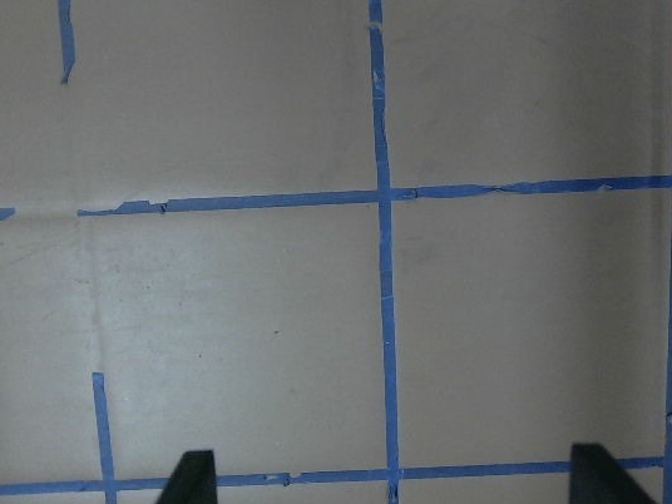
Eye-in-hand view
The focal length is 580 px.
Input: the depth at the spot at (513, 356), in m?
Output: 0.487 m
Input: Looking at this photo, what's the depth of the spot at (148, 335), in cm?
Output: 49.0 cm
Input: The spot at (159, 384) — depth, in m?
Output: 0.496 m
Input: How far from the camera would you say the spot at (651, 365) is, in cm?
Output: 48.5 cm
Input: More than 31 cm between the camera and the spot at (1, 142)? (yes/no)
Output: yes
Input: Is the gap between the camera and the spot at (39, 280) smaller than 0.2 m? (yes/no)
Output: no
